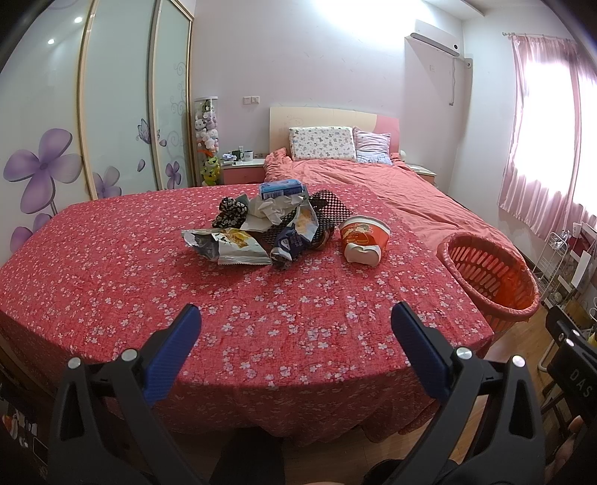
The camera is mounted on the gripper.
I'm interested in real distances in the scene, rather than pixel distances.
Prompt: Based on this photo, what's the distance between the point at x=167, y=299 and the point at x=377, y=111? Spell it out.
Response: two hundred seventy-one centimetres

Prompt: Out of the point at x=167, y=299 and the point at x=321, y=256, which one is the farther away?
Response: the point at x=321, y=256

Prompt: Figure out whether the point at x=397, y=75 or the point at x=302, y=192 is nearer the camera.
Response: the point at x=302, y=192

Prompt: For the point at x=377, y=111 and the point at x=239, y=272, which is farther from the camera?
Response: the point at x=377, y=111

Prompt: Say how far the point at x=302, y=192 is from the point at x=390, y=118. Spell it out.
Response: two hundred forty-nine centimetres

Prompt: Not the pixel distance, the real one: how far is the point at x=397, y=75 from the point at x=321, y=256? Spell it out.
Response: two hundred seventy-six centimetres

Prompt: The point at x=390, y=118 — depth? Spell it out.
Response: two hundred nineteen centimetres

